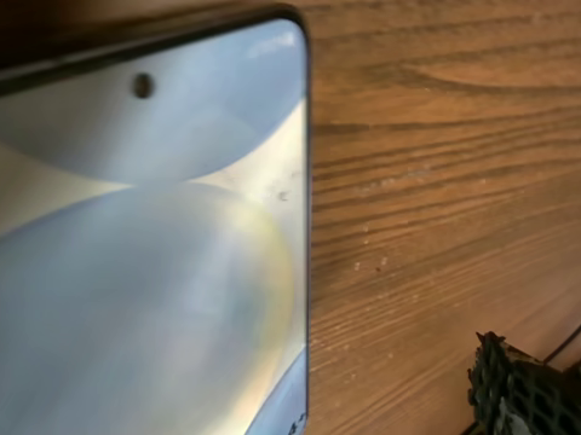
How much distance lies between point [128, 52] and point [170, 361], point to point, in cm?
Roughly 7.4 cm.

Which object has the greater depth, point [128, 52] or point [416, 62]?
Point [416, 62].

What's the spatial distance between point [430, 120] and point [482, 133], in cm?
Roughly 2.9 cm.

I need to know which of point [482, 133] and point [170, 361] is farther from the camera.
Point [482, 133].

I'm checking: point [30, 331] further than 3 cm from the camera?
Yes.

